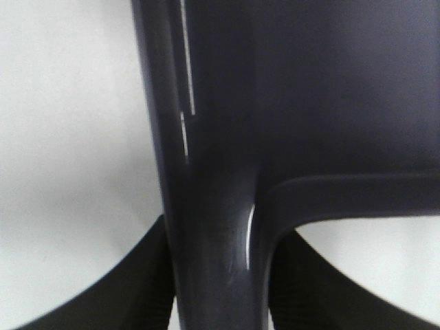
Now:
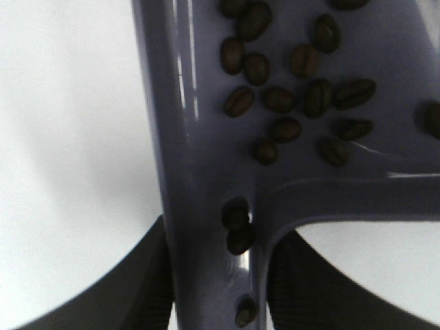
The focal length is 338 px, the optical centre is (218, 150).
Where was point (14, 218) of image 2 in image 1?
[11, 148]
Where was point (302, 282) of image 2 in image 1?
on the gripper
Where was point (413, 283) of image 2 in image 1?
[416, 243]
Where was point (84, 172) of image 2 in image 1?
[123, 102]
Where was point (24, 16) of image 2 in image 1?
out of view
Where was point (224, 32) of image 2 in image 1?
out of view
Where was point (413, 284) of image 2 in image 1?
[416, 244]
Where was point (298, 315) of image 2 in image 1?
on the gripper
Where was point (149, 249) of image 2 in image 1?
on the gripper
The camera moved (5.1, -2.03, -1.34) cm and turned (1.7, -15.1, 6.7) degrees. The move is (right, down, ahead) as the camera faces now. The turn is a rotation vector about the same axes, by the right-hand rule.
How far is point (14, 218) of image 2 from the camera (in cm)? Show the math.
Same point in image 1: (11, 148)
Lens distortion: small
With the camera's turn undone = (11, 148) rotated by (-1.7, 15.1, -6.7) degrees = (120, 174)
Parallax in x = 120 - 14 = 106 px
Pixels from centre = 120 - 218 = -98 px
Depth = (focal length * move right - pixels from centre * move ahead) / parallax = (338 * 5.1 - (-98) * (-1.34)) / 106 = (1723.8 - 131.32) / 106 = 1592.48 / 106 = 15.0 cm
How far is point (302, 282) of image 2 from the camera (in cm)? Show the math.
Same point in image 1: it moves with the camera, so can't triangulate
Depth by eye: about 7.7 cm
